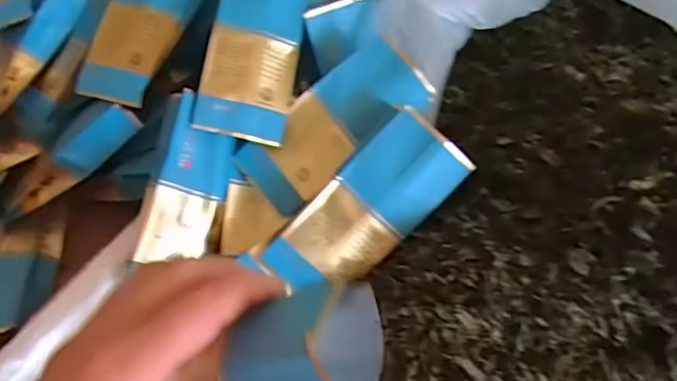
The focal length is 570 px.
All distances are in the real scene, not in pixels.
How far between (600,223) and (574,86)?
134mm

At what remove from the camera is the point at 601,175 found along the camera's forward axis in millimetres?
306

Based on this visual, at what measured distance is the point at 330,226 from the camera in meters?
0.341

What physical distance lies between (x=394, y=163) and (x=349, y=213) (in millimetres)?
40

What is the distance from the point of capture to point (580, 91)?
391 millimetres

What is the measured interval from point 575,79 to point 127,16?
1.018 ft

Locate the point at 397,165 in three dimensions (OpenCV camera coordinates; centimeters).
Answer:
(3.5, -1.5, 33.7)

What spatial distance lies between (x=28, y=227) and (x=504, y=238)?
32.2cm

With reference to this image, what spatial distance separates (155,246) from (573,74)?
0.995 feet

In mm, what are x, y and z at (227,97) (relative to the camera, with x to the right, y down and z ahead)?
(-68, -57, 350)

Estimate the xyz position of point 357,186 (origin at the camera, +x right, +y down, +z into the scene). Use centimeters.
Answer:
(1.1, -0.2, 33.9)

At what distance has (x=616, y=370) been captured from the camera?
31.9 cm

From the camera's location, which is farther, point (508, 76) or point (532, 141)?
point (508, 76)

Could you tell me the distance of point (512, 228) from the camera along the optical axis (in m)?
0.319

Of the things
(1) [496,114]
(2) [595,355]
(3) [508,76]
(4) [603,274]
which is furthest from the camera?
(3) [508,76]

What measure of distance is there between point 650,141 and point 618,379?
13.4cm

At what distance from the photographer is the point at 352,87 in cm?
36.7

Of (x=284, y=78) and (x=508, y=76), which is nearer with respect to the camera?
(x=284, y=78)

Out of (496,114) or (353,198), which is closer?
(353,198)

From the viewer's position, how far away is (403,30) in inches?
15.98

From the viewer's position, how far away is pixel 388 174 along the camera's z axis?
0.338 m

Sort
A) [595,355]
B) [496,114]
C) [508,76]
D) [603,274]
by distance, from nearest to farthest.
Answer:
1. [603,274]
2. [595,355]
3. [496,114]
4. [508,76]

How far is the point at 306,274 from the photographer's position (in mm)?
343
